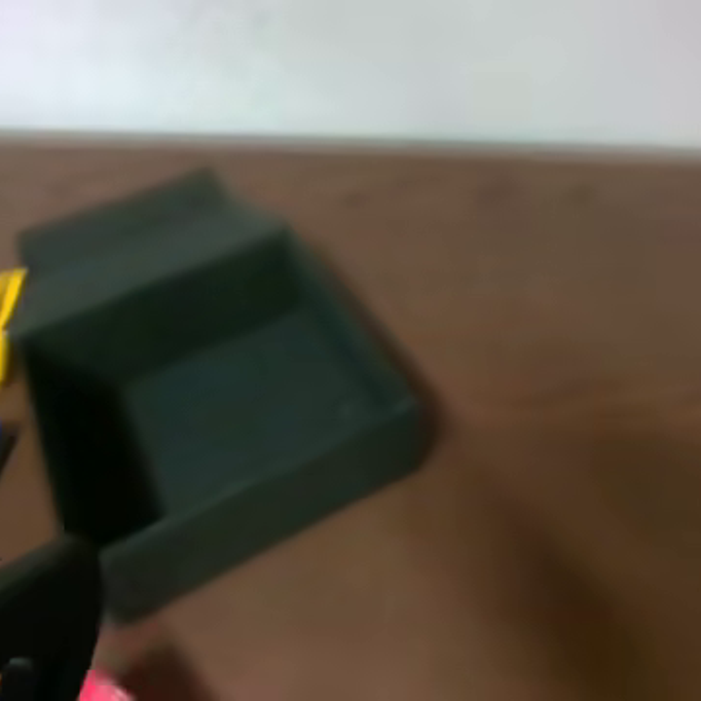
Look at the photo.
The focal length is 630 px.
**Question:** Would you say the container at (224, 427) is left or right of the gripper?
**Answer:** Left

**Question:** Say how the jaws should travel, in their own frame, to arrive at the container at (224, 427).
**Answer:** Left: 12.6 centimetres / down: 16.3 centimetres / forward: 30.7 centimetres

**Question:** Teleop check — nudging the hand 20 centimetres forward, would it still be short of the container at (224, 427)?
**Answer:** Yes

